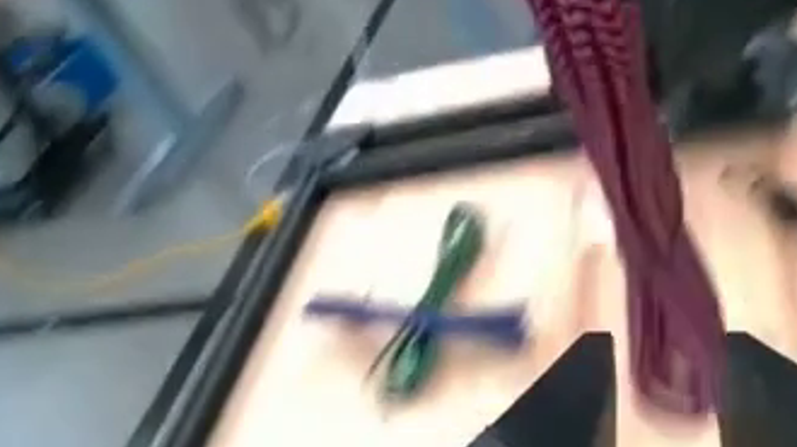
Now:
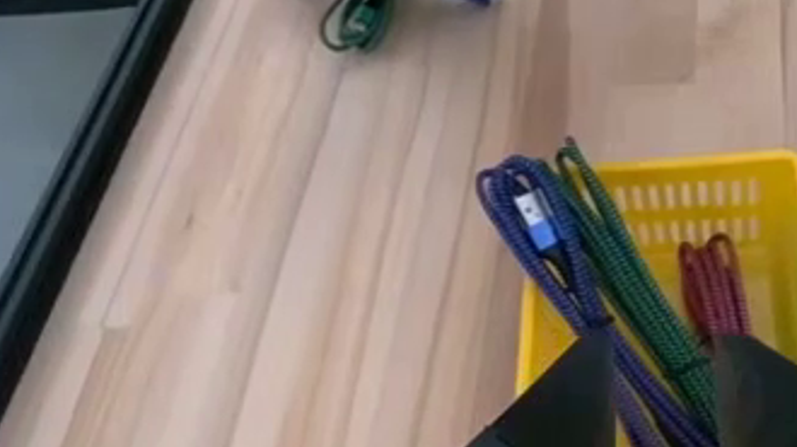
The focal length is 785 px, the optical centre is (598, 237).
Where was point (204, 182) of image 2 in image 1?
out of view
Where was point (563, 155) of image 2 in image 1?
out of view
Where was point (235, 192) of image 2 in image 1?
out of view
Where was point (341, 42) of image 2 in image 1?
[387, 387]
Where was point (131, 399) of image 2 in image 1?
out of view
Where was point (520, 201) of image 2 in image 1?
out of view
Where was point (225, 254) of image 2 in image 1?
out of view
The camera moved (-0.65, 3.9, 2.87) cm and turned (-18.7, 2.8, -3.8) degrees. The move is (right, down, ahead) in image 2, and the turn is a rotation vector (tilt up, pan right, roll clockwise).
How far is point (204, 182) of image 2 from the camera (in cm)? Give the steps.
In image 1: out of view, so can't triangulate
Depth ≈ 44.2 cm
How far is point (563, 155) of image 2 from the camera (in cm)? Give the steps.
In image 1: out of view, so can't triangulate
Depth ≈ 32.3 cm
